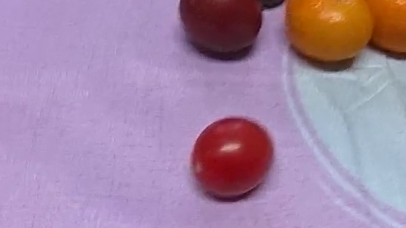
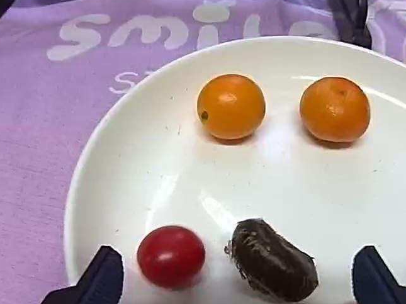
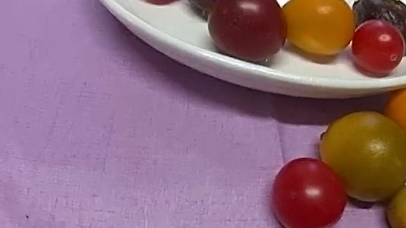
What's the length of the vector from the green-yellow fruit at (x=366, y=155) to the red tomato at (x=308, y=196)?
3.0 cm.
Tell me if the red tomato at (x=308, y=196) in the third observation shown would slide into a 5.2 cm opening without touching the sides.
Yes.
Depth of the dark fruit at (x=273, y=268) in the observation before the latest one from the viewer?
16.1 cm.
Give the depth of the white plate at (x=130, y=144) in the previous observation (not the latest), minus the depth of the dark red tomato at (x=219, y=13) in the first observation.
3.8 cm.
